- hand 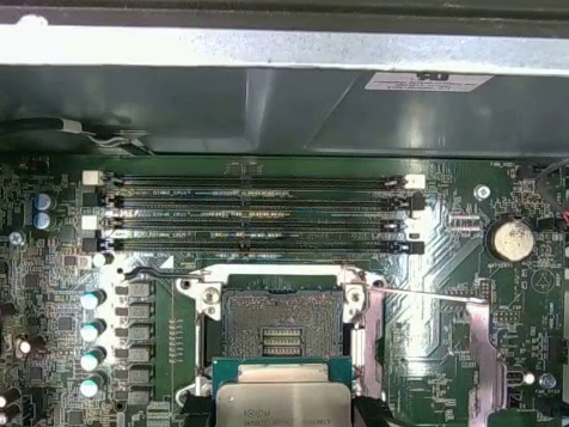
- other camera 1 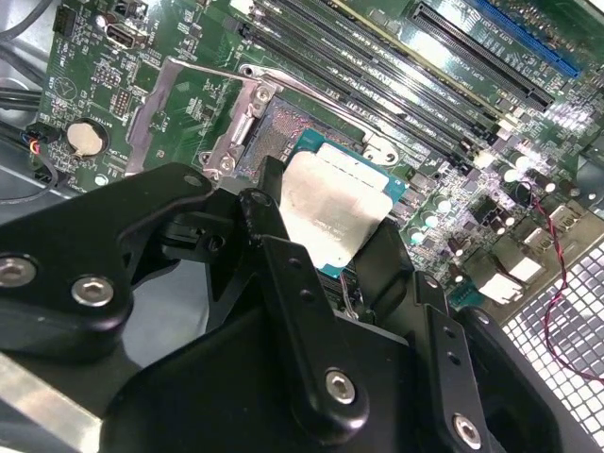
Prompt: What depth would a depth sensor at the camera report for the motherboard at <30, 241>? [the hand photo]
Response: 22.3 centimetres

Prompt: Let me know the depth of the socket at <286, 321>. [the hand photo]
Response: 23.0 centimetres

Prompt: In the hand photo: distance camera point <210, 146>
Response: 21.7 centimetres

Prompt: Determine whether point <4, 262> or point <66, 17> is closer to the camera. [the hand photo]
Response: point <66, 17>

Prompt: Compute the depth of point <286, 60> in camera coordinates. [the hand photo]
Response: 8.5 centimetres

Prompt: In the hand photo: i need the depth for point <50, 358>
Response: 22.2 centimetres

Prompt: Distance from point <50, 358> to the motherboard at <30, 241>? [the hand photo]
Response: 5.8 centimetres

